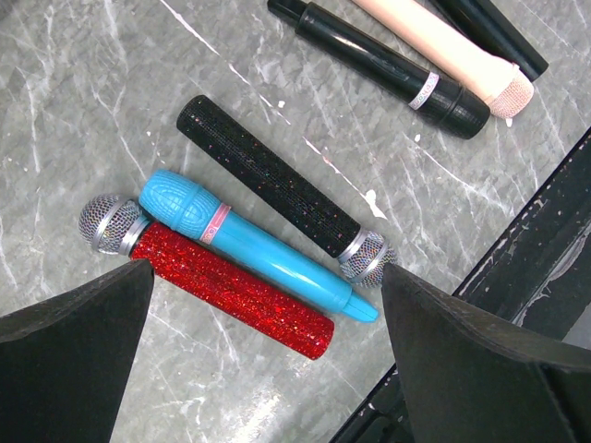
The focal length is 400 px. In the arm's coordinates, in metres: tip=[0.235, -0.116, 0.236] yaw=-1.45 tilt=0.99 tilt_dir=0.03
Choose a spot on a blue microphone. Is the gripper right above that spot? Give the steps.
Blue microphone: at (186, 208)
Spot straight below the gripper: (246, 266)
Error right in the image: about -0.051 m
Error up in the image: about 0.047 m
Image right, in the arm's axes = (cos(yaw), sin(yaw)) = (cos(-1.45), sin(-1.45)) = (0.121, -0.993)
Image up, in the arm's axes = (-sin(yaw), cos(yaw)) = (0.993, 0.121)
Move = error right * image right + error up * image up = -0.051 * (0.121, -0.993) + 0.047 * (0.993, 0.121) = (0.040, 0.056) m
Target = tip + move = (0.235, -0.116) + (0.040, 0.056) = (0.275, -0.060) m
Distance to move = sqrt(0.040^2 + 0.056^2) = 0.069 m
Lined up (within 0.02 m)? 0.069 >= 0.02, so no
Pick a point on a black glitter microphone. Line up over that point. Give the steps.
Black glitter microphone: at (360, 249)
Spot straight below the gripper: (246, 266)
Error right in the image: about 0.096 m
Error up in the image: about 0.014 m
Image right, in the arm's axes = (cos(yaw), sin(yaw)) = (cos(-1.45), sin(-1.45)) = (0.121, -0.993)
Image up, in the arm's axes = (-sin(yaw), cos(yaw)) = (0.993, 0.121)
Move = error right * image right + error up * image up = 0.096 * (0.121, -0.993) + 0.014 * (0.993, 0.121) = (0.026, -0.094) m
Target = tip + move = (0.235, -0.116) + (0.026, -0.094) = (0.261, -0.210) m
Distance to move = sqrt(0.026^2 + (-0.094)^2) = 0.098 m
Lined up to begin with (within 0.02 m)? 0.098 >= 0.02, so no
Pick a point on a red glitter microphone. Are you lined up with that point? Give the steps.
Red glitter microphone: at (118, 231)
Spot straight below the gripper: (246, 266)
Error right in the image: about -0.103 m
Error up in the image: about 0.028 m
Image right, in the arm's axes = (cos(yaw), sin(yaw)) = (cos(-1.45), sin(-1.45)) = (0.121, -0.993)
Image up, in the arm's axes = (-sin(yaw), cos(yaw)) = (0.993, 0.121)
Move = error right * image right + error up * image up = -0.103 * (0.121, -0.993) + 0.028 * (0.993, 0.121) = (0.015, 0.106) m
Target = tip + move = (0.235, -0.116) + (0.015, 0.106) = (0.250, -0.010) m
Distance to move = sqrt(0.015^2 + 0.106^2) = 0.107 m
Lined up (within 0.02 m)? 0.107 >= 0.02, so no
